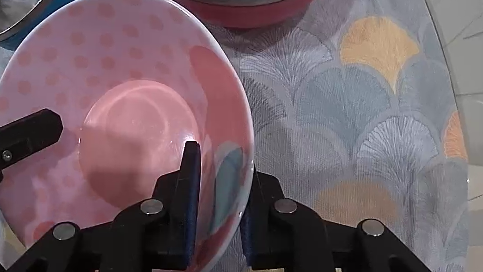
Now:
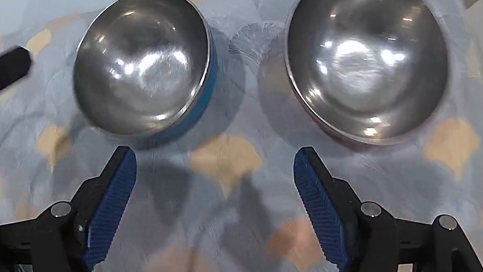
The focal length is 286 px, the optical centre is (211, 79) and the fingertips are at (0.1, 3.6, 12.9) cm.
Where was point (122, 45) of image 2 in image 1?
out of view
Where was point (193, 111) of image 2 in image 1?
[54, 4]
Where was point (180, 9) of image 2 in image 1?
out of view
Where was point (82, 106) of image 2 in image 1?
out of view
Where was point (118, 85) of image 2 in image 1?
[11, 4]
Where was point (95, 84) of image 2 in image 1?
out of view
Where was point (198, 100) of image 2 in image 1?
out of view
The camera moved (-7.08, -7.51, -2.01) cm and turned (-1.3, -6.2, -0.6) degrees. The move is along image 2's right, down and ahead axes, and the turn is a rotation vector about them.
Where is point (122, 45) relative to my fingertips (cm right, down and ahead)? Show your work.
In image 1: out of view, so can't triangulate
Estimated depth ~ 24.0 cm
Right of the camera ~ -7.8 cm
Down from the camera ~ -2.9 cm
Offset = (right, down, depth) - fingertips = (-7.8, -2.9, 24.0) - (0.1, 3.6, 12.9) = (-7.9, -6.5, 11.1) cm
Between the fingers? no
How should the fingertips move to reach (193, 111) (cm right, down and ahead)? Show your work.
In image 1: (54, 4)
Lens distortion: too large to triangulate
Estimated depth ~ 19.3 cm
Right of the camera = (x - centre x) * depth / focal length = (193 - 211) * 19.3 / 286 = -1.2 cm
Down from the camera = (y - centre y) * depth / focal length = (111 - 79) * 19.3 / 286 = 2.2 cm
Offset = (right, down, depth) - fingertips = (-1.2, 2.2, 19.3) - (0.1, 3.6, 12.9) = (-1.3, -1.4, 6.4) cm
Between the fingers? no
